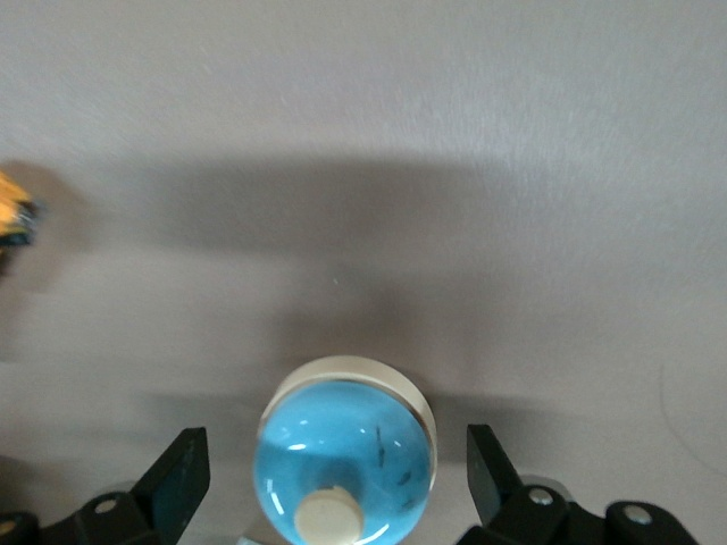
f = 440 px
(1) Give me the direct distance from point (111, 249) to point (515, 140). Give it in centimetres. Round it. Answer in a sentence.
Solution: The real-world distance between point (111, 249) and point (515, 140) is approximately 14 cm.
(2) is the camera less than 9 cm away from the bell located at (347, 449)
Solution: No.
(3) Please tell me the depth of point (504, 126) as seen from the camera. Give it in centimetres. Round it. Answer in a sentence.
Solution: Measured from the camera, point (504, 126) is 13 cm away.
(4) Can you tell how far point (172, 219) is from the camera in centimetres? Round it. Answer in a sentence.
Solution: By my estimate, point (172, 219) is 15 cm from the camera.
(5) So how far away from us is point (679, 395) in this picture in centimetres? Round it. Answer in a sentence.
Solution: The range from the camera to point (679, 395) is 15 cm.
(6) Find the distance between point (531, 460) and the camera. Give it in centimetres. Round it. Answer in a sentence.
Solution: The distance from the camera to point (531, 460) is 16 cm.
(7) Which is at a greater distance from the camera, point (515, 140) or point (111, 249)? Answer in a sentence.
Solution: Comparing how far point (515, 140) and point (111, 249) are from the camera, the farther is point (111, 249).
